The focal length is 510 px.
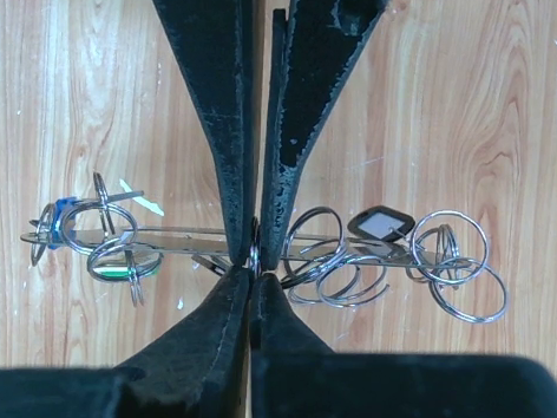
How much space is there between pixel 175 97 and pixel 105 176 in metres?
0.065

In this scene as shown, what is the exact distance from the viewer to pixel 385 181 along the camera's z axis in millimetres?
356

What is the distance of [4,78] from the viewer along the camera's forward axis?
11.51 inches

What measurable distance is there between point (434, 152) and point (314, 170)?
0.091 meters

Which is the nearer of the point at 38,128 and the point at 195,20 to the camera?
the point at 195,20

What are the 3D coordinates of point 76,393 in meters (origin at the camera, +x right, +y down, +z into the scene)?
(-0.013, 0.012, 0.033)

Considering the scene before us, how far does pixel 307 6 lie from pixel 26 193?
26.3 cm

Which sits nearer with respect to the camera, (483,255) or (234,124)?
(234,124)

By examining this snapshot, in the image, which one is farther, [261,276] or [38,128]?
[38,128]

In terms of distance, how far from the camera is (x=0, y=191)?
29.5 cm

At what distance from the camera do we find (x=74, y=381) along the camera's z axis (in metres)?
0.033

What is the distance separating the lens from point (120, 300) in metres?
0.315

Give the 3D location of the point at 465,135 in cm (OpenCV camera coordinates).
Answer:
(13.6, -5.3, 36.9)

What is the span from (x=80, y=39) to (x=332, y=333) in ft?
0.817

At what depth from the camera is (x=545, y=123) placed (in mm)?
386

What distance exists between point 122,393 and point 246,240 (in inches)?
3.68

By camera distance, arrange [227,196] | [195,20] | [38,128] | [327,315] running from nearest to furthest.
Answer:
[195,20] → [227,196] → [38,128] → [327,315]

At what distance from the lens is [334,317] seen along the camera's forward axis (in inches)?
13.83

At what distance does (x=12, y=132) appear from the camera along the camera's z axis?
11.61 inches

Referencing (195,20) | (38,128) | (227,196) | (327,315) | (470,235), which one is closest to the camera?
(195,20)

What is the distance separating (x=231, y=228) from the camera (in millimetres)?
129

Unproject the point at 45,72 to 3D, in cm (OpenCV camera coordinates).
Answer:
(-13.8, -8.1, 29.8)

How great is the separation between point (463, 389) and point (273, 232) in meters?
0.096
